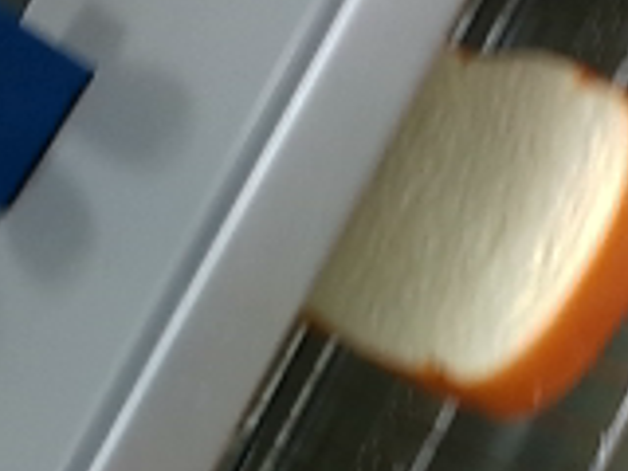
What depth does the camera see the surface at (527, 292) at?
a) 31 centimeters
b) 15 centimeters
a
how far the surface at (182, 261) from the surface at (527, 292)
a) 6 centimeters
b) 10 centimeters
b
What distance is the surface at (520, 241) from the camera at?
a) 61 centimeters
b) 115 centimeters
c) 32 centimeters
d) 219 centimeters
c
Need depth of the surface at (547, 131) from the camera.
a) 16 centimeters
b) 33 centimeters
b
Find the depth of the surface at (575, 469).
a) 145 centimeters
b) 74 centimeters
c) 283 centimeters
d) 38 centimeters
d
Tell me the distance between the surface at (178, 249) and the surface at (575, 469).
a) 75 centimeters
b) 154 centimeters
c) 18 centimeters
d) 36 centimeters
c
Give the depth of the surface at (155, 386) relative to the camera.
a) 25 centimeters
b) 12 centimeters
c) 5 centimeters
a
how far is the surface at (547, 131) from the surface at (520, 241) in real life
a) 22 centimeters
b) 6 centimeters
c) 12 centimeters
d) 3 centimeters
d
